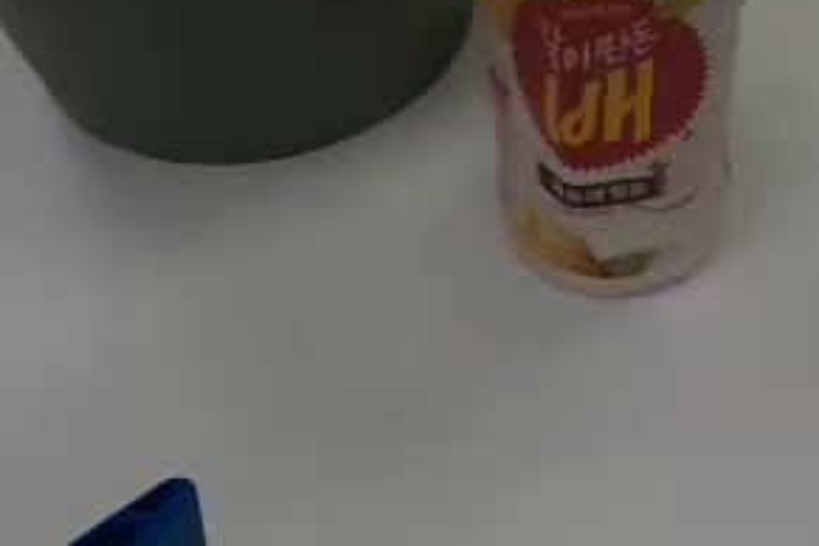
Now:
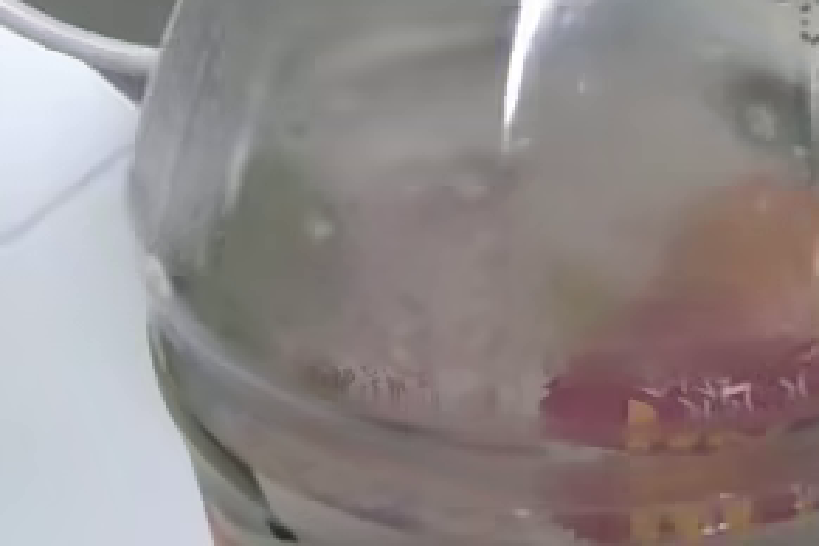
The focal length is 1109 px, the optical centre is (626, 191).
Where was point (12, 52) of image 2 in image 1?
out of view
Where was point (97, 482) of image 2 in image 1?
out of view
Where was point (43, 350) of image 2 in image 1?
out of view
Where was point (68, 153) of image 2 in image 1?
out of view
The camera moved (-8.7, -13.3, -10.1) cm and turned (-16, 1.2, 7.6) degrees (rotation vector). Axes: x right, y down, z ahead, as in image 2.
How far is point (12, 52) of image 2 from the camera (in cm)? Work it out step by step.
Same point in image 1: out of view, so can't triangulate
Depth by eye ≈ 48.5 cm
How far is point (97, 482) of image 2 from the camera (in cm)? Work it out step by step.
Same point in image 1: out of view, so can't triangulate
Depth by eye ≈ 41.2 cm
